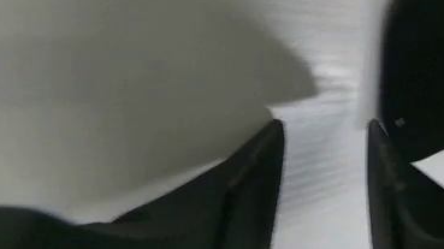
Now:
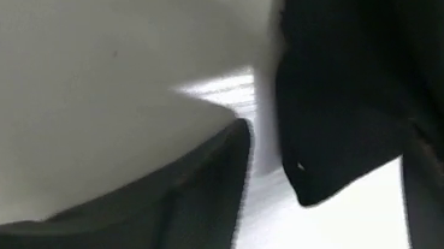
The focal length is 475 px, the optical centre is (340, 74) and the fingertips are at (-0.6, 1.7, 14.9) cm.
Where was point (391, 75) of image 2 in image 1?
out of view
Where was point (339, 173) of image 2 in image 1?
[435, 137]
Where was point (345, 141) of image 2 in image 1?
out of view
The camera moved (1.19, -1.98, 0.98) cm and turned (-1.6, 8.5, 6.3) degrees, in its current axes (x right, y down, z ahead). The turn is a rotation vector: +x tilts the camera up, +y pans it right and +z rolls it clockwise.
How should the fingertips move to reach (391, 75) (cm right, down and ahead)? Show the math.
Same point in image 1: out of view, so can't triangulate
Estimated depth ≈ 15.4 cm
Right of the camera = (x − centre x) × depth ÷ focal length = (391 − 340) × 15.4 ÷ 475 = 1.7 cm
Down from the camera = (y − centre y) × depth ÷ focal length = (75 − 74) × 15.4 ÷ 475 = 0.0 cm
From the fingertips = (right, down, depth) − fingertips = (1.7, 0.0, 15.4) − (-0.6, 1.7, 14.9) = (2.3, -1.7, 0.5) cm
Is that point where the fingertips would close? no
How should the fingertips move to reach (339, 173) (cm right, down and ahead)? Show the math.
Same point in image 1: (435, 137)
Lens distortion: small
With the camera's turn undone = (435, 137) rotated by (1.6, -8.5, -6.3) degrees = (369, 116)
Parallax in y = 116 − 173 = -57 px
Pixels from centre = 116 − 74 = 42 px
Depth = (focal length × move down − pixels from centre × move ahead) ÷ parallax = (475 × (-1.98) − 42 × 0.98) ÷ (-57) = (-940.5 − 41.16) ÷ (-57) = -981.66 ÷ (-57) = 17.2 cm
Right of the camera = (x − centre x) × depth ÷ focal length = (339 − 340) × 17.2 ÷ 475 = 0.0 cm
Down from the camera = (y − centre y) × depth ÷ focal length = (173 − 74) × 17.2 ÷ 475 = 3.6 cm
From the fingertips = (right, down, depth) − fingertips = (0.0, 3.6, 17.2) − (-0.6, 1.7, 14.9) = (0.6, 1.9, 2.3) cm
Is that point where the fingertips would close? no
